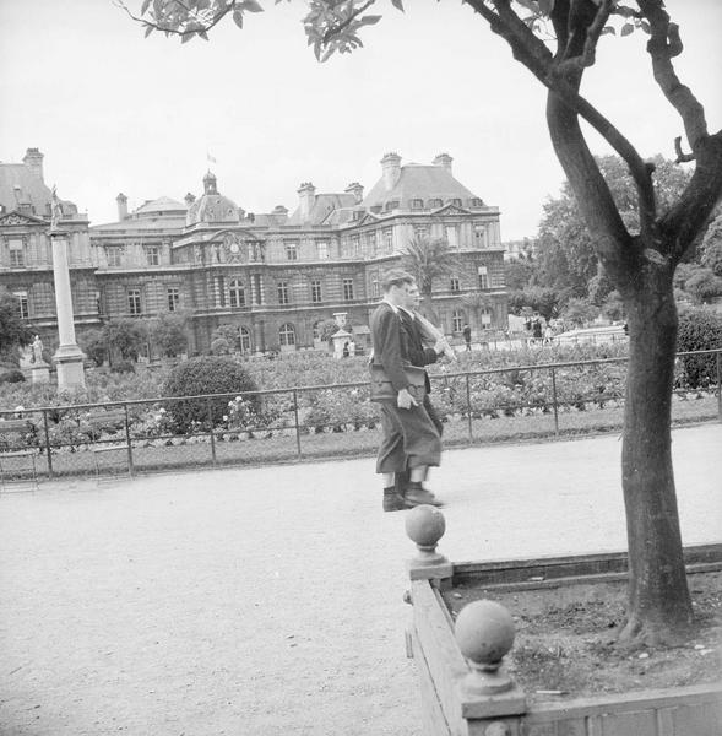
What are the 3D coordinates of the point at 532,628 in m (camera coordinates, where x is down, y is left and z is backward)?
(0.92, -0.60, -3.46)

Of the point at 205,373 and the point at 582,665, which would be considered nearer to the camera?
the point at 582,665

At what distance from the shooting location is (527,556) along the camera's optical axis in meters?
3.96

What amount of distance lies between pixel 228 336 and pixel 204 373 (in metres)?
32.6

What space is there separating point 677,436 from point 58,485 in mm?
6370

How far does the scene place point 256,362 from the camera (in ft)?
84.0

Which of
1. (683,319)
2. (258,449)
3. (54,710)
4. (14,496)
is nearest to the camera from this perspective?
(54,710)

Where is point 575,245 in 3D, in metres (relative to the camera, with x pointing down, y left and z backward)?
(-4.81, -8.46, -38.84)

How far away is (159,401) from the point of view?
10961 mm

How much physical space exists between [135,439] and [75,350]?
13.0m

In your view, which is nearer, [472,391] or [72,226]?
[472,391]

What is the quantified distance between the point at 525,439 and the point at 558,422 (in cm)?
75

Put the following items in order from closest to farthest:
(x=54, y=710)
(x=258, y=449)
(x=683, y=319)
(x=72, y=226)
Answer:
(x=54, y=710)
(x=258, y=449)
(x=683, y=319)
(x=72, y=226)

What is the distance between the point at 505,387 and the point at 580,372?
1.13 m

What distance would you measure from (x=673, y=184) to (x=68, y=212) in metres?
29.2

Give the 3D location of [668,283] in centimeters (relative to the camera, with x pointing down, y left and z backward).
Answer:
(-28, -102, -328)

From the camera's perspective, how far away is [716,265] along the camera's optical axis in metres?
35.6

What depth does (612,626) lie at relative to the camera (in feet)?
11.3

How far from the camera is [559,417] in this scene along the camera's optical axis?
1206 cm

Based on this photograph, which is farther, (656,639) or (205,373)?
(205,373)

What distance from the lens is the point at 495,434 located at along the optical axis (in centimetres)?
1092

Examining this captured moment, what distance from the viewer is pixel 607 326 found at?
28.8 metres

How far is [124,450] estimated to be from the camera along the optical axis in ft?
40.0
